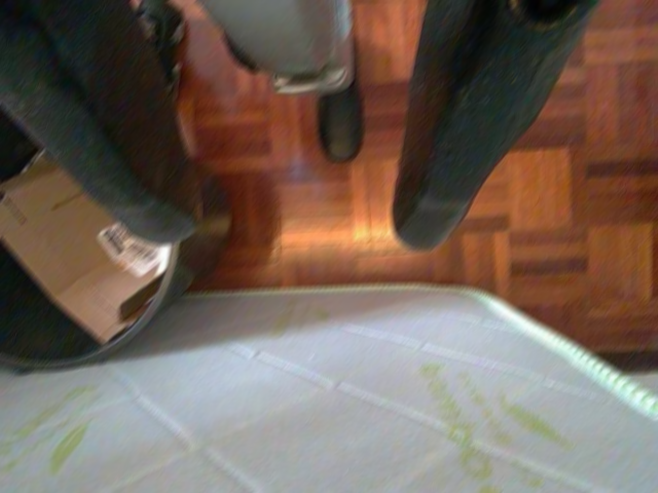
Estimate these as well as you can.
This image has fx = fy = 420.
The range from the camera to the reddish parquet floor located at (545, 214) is 65 cm.
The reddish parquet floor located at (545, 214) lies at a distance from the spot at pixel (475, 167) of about 66 cm.
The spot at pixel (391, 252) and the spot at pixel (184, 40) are 47 cm apart.
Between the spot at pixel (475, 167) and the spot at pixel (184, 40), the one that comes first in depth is the spot at pixel (475, 167).
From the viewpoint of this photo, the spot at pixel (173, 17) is 64 cm away.
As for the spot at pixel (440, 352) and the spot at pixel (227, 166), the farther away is the spot at pixel (227, 166).
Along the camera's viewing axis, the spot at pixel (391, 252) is 66 cm out.
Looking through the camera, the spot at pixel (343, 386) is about 30 cm away.
